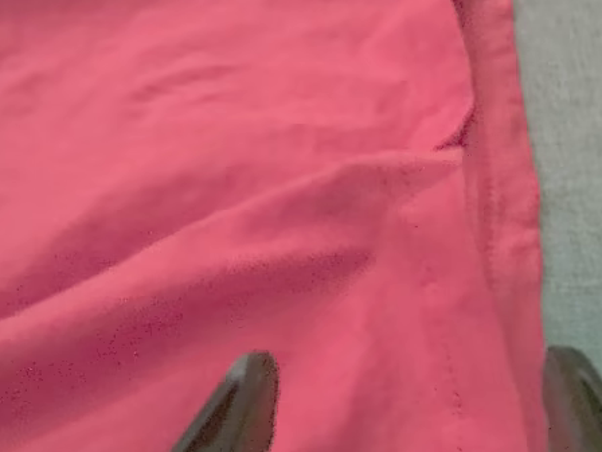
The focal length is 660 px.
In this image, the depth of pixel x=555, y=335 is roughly 0.141 meters.
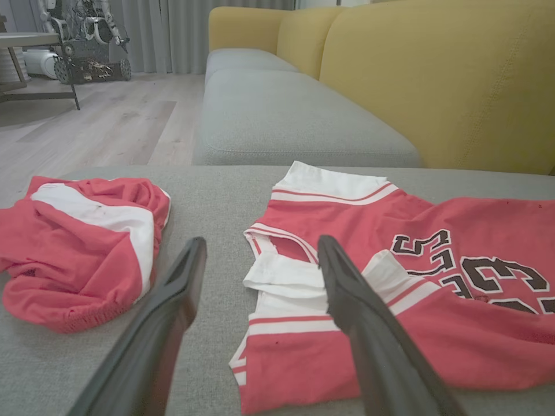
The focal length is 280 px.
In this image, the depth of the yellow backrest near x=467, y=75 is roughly 0.654 meters.
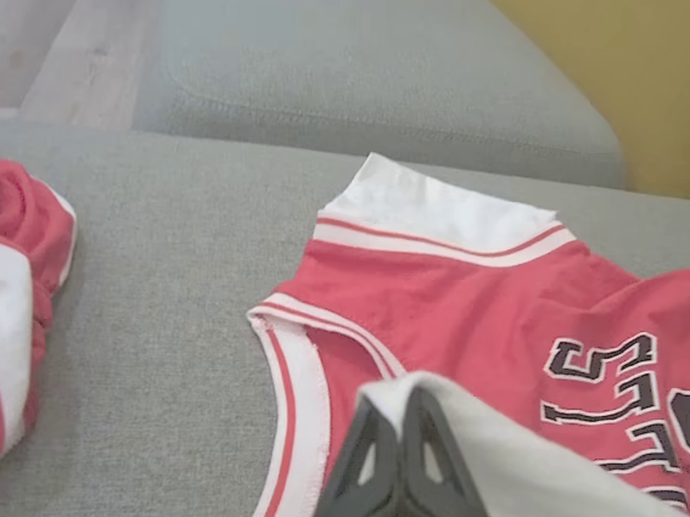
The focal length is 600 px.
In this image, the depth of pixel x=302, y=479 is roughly 0.225 meters.
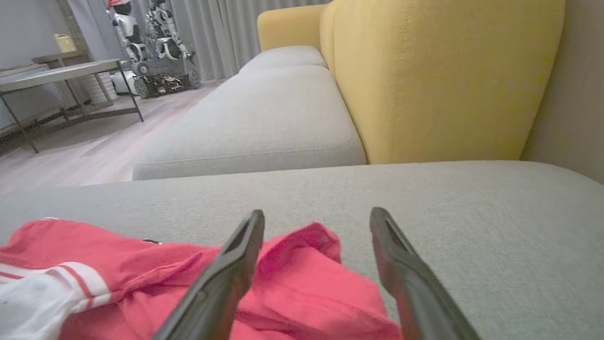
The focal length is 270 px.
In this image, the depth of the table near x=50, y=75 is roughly 1.705 meters.
